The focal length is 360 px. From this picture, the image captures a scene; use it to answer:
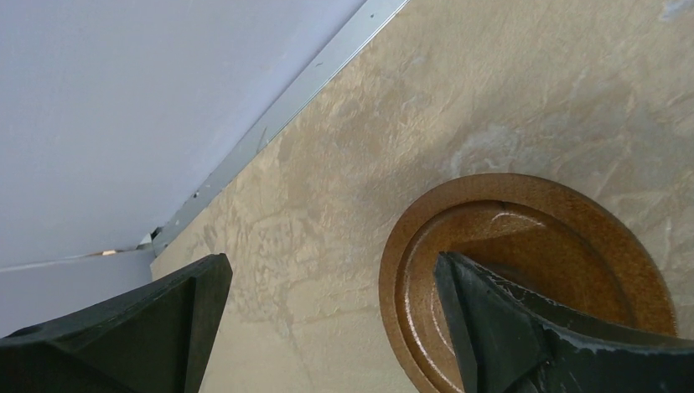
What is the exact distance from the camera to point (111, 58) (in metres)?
0.183

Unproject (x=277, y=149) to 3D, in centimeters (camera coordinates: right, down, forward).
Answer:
(-4.6, -3.1, 23.9)

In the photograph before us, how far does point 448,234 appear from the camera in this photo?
0.150 m

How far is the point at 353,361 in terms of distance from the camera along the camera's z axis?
0.665 feet

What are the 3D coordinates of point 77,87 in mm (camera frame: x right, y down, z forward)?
(-143, -58, 192)

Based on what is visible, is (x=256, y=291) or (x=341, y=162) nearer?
(x=341, y=162)

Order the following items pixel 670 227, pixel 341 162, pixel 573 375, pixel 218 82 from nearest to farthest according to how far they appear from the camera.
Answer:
pixel 573 375
pixel 670 227
pixel 341 162
pixel 218 82

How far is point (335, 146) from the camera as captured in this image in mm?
203

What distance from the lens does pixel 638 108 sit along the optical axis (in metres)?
0.112

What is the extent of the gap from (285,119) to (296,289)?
0.114m

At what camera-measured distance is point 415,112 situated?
167mm

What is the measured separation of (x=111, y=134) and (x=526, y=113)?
24.5cm

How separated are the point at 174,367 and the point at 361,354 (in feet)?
0.398

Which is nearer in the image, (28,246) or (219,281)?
(219,281)

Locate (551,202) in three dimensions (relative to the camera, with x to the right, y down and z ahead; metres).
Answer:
(0.070, 0.002, 0.121)

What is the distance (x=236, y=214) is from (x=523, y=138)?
0.210 m

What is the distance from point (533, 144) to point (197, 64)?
182 mm

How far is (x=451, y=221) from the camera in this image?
0.485 ft

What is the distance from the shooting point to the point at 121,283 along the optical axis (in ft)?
1.371

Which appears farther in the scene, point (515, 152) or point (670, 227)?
point (515, 152)

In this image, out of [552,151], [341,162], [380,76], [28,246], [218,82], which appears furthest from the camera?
[28,246]

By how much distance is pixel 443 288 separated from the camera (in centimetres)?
14.0

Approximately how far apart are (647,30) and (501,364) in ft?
0.364
